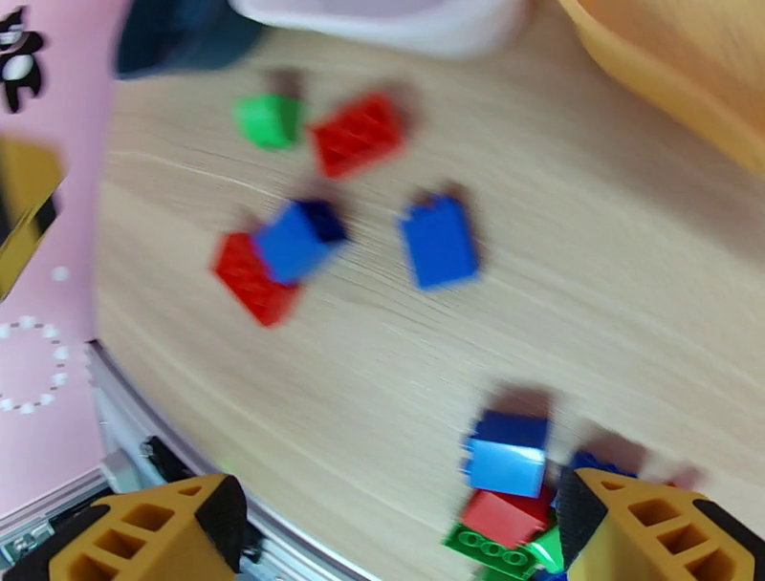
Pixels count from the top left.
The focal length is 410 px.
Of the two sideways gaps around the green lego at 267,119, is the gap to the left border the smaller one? yes
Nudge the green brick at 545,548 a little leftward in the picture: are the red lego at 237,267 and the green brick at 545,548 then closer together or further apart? closer together
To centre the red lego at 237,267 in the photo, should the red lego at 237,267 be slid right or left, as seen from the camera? right
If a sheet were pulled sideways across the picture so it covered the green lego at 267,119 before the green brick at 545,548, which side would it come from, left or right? left
